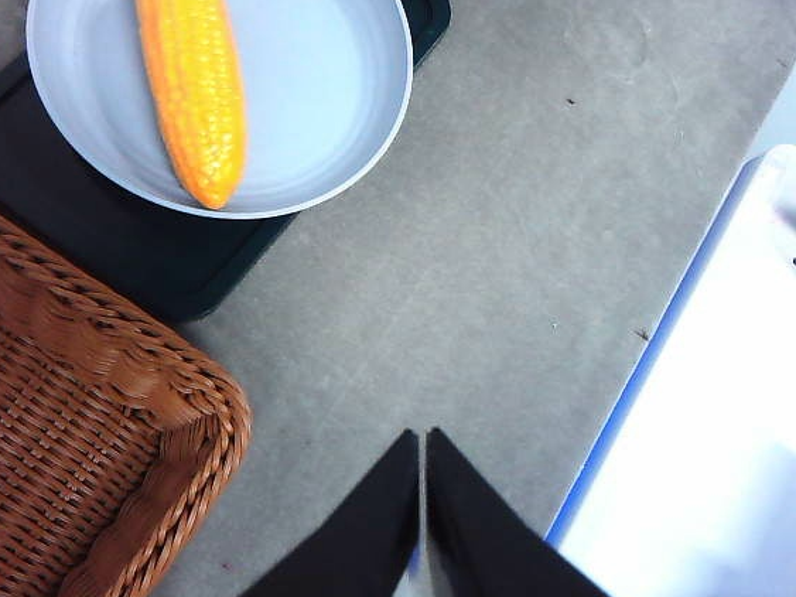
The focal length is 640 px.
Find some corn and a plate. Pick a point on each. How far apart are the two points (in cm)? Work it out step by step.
Corn: at (191, 58), depth ≈ 33.7 cm
Plate: at (317, 16), depth ≈ 39.8 cm
Difference in the image plane ≈ 7.4 cm
Depth difference = 39.8 - 33.7 = 6.1 cm
Straight-line distance = √(difference in the image plane² + depth difference²) = √(7.4² + 6.1²) = 9.6 cm
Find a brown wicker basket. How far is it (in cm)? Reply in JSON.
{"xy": [106, 433], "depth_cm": 32.1}
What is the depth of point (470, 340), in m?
0.39
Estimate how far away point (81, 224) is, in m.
0.34
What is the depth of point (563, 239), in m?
0.42
